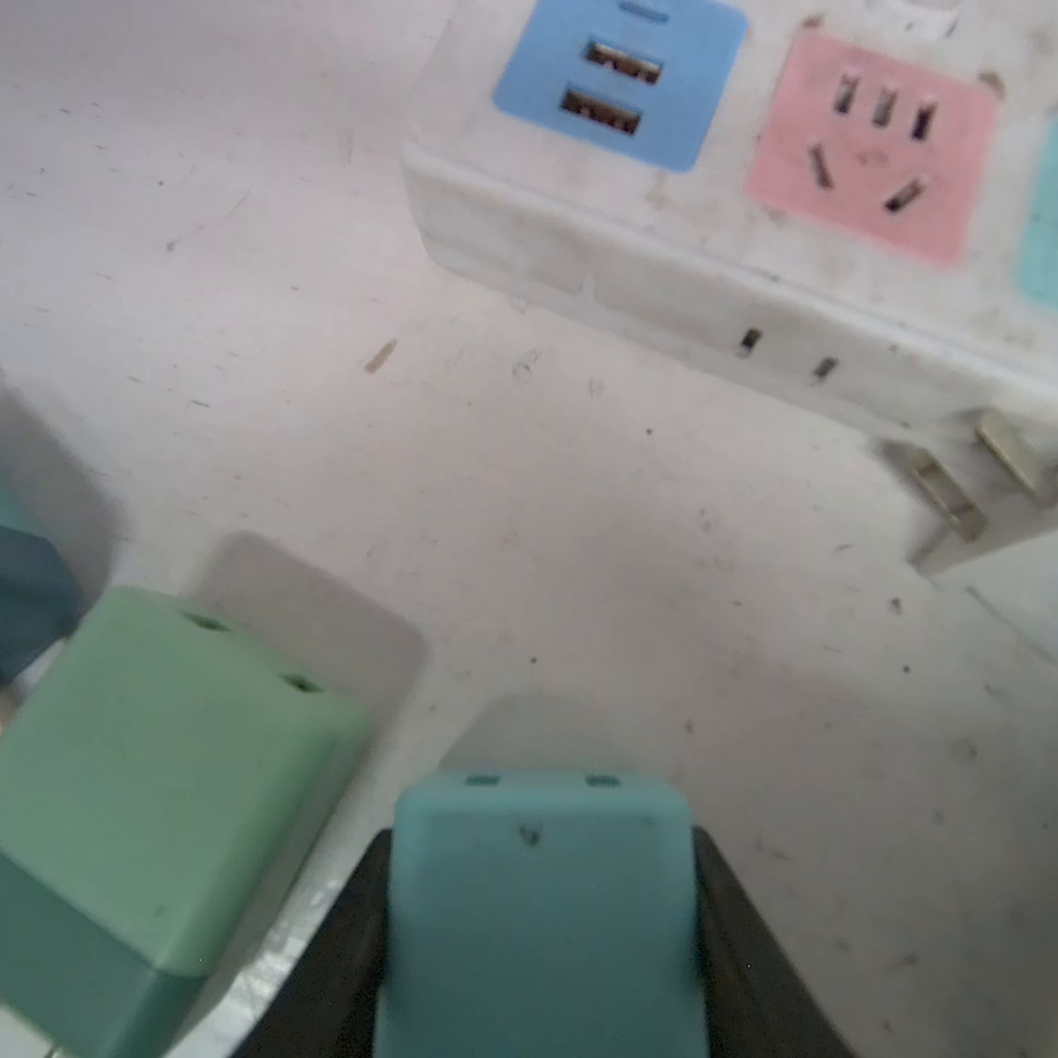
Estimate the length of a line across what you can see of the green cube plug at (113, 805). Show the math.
True size ≈ 3.9 cm
Edge pixels: (9, 728), (246, 904)
Apparent size = √((246 - 9)² + (904 - 728)²) = 295 px
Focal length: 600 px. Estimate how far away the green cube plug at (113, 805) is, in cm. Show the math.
Depth = focal length · true size / apparent size = 600 · 3.9 / 295 = 7.9 cm
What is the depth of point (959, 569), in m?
0.099
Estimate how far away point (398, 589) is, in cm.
10.8
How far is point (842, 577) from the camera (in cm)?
10.9
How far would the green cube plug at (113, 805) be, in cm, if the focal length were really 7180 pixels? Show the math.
Depth = focal length · true size / apparent size = 7180 · 3.9 / 295 = 94.9 cm
